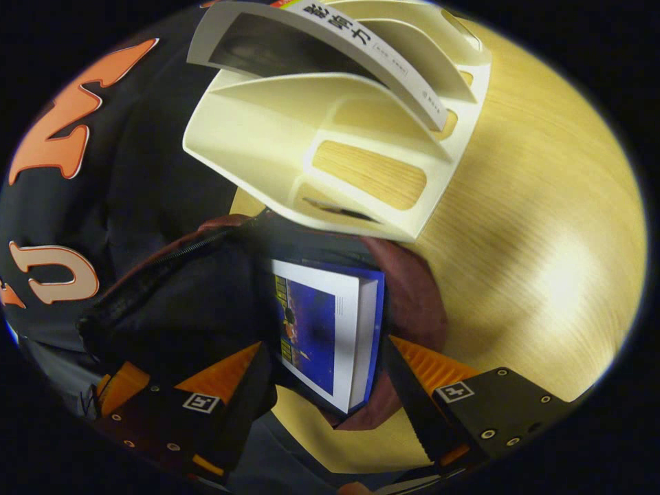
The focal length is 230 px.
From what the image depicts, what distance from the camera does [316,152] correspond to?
0.280 m

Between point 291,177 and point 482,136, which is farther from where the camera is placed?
point 291,177

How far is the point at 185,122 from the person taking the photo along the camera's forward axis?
0.294 m

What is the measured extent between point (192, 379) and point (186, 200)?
52.0cm

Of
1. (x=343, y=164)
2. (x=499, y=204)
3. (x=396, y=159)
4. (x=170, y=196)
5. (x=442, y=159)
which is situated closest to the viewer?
(x=499, y=204)

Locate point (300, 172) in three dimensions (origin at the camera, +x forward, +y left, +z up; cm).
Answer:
(28.6, 3.9, 11.8)

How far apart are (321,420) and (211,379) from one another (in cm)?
33.1

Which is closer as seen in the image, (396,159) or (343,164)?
(396,159)

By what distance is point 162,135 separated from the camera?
0.275 meters

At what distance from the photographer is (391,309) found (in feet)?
0.500

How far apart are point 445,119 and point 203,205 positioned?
0.556 metres

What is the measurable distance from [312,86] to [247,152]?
0.130m

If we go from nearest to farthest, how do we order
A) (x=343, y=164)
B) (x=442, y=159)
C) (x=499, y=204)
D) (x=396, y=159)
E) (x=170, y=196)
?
(x=499, y=204), (x=442, y=159), (x=396, y=159), (x=343, y=164), (x=170, y=196)

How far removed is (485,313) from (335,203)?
0.187 m

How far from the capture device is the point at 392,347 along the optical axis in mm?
124

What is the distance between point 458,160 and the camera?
0.154 meters

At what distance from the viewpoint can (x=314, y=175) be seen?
0.277 meters

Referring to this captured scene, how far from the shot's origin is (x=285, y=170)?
27.5 centimetres

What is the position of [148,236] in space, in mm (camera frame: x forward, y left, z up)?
(403, 441, 34)

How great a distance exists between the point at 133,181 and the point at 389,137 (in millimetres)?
462

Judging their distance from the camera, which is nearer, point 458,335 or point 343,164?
point 458,335

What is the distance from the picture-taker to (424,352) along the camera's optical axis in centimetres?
10.9

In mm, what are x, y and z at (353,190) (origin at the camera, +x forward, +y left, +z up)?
(235, -27, 72)
